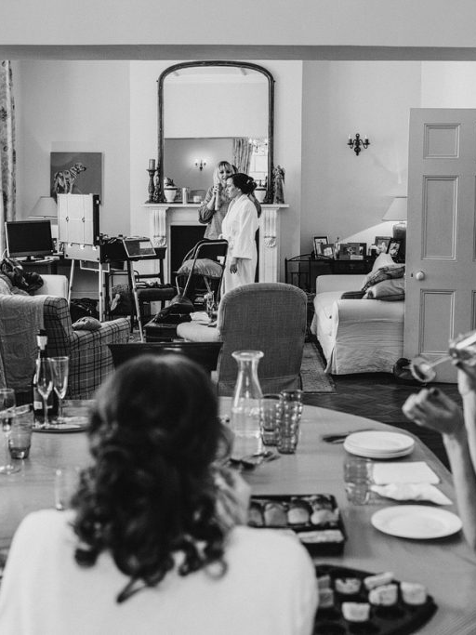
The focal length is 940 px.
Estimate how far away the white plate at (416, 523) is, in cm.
198.0
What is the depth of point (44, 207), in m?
11.453
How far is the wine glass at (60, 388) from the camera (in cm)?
263.7
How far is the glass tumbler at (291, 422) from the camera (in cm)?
251.4
